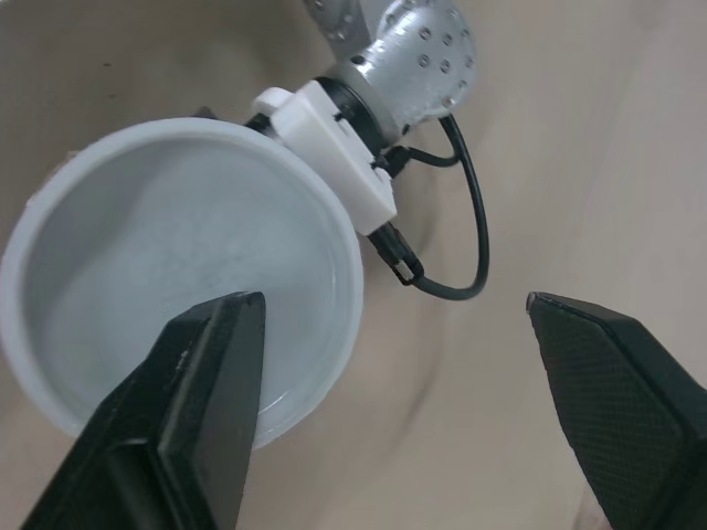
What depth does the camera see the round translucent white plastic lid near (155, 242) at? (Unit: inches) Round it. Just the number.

4

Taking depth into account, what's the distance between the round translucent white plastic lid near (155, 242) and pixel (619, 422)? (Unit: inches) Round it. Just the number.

4

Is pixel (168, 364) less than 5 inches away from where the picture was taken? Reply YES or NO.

YES

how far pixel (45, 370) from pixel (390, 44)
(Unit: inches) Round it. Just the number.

7

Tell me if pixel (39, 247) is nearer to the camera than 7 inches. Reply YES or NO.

YES

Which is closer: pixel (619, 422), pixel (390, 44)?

pixel (619, 422)

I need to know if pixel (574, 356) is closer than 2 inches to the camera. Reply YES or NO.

NO

